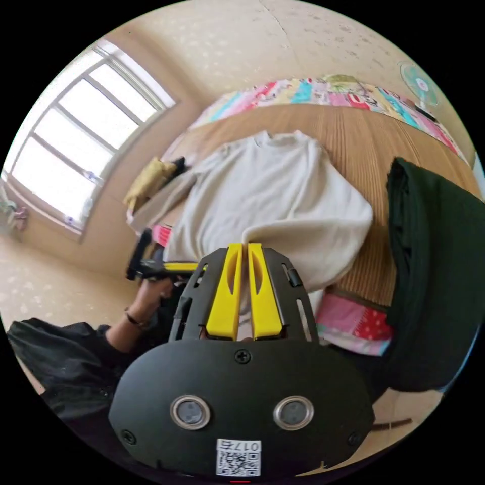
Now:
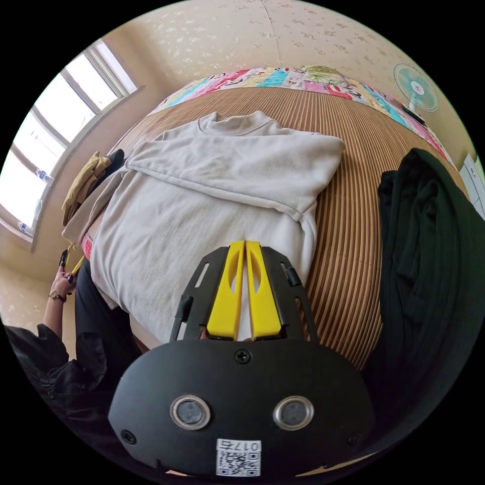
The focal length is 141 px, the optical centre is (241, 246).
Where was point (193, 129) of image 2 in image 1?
[251, 145]
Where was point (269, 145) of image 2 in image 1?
[314, 161]
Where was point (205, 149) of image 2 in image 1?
[269, 163]
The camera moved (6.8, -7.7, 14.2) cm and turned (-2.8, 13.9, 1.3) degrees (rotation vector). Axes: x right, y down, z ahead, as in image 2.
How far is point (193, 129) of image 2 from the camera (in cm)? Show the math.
Same point in image 1: (251, 145)
Lens distortion: too large to triangulate
Depth ≈ 31.9 cm
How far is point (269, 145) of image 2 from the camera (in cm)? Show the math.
Same point in image 1: (314, 161)
Lens distortion: too large to triangulate
Depth ≈ 22.4 cm
